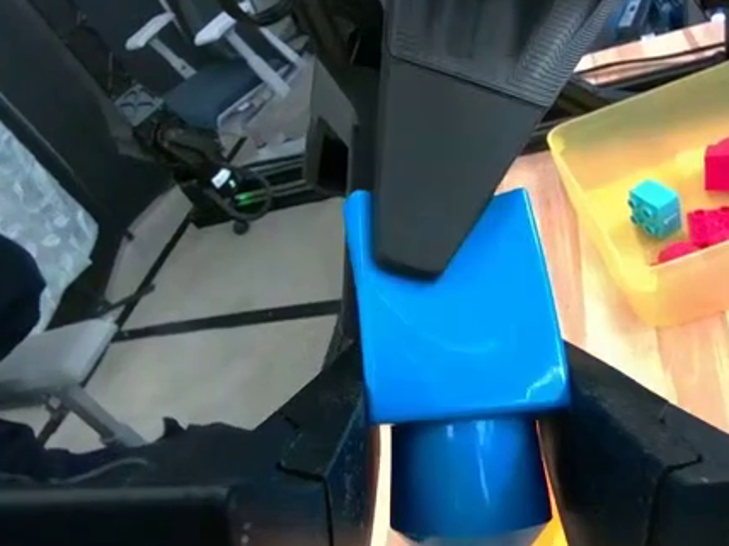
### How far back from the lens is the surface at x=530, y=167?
~53.4 centimetres

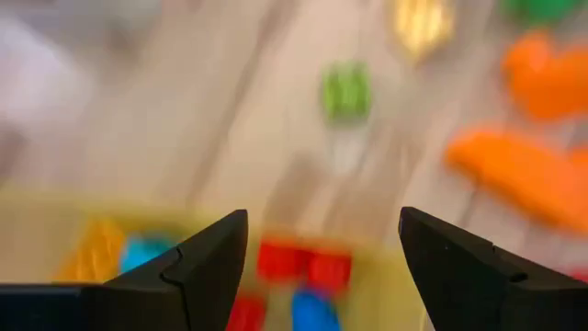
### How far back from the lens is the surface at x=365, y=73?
~20.0 centimetres

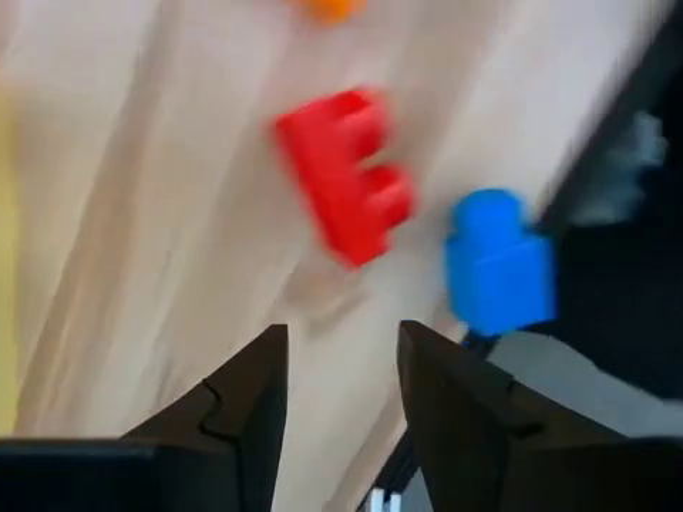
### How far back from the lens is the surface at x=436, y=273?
~23.0 centimetres

